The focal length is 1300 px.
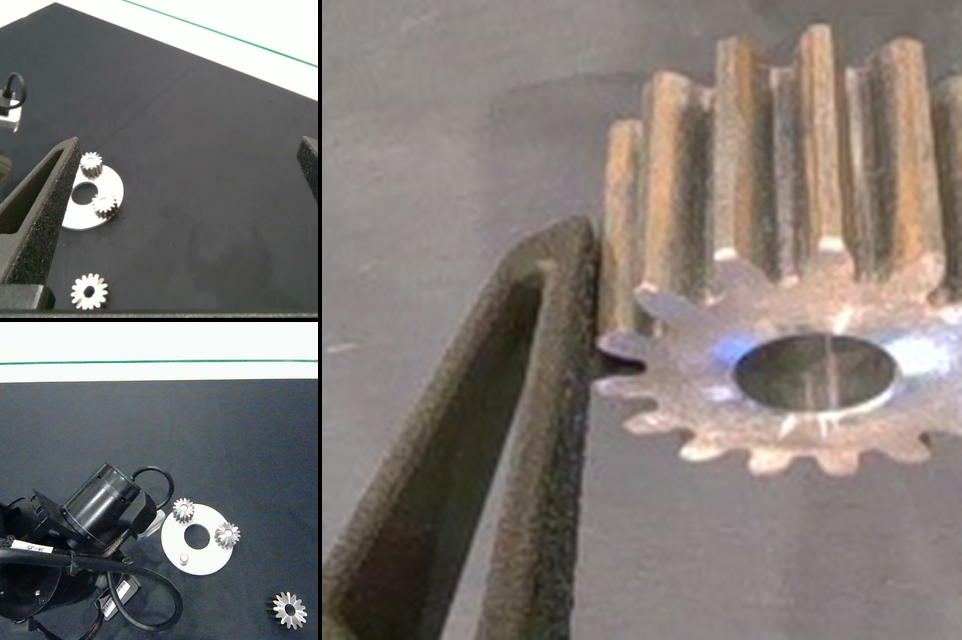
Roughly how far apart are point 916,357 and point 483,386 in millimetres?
44

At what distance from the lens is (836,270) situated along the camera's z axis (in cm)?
11.0

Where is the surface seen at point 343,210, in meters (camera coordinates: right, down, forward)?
(-0.041, -0.015, 0.180)

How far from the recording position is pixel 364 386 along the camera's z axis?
0.193m

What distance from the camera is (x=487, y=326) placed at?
10.6cm

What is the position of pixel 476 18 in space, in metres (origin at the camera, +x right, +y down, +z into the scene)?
(-0.021, -0.038, 0.166)

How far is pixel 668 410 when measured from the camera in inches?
5.24

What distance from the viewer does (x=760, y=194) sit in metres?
0.116

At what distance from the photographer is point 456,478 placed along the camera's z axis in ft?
0.311

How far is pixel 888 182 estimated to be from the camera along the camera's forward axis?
0.117 metres

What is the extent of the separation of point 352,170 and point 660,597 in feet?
0.272

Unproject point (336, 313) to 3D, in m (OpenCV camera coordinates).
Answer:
(-0.043, -0.001, 0.188)

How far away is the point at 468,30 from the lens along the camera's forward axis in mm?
166

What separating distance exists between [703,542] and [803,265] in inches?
3.94

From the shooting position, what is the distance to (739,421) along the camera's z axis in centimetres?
13.5
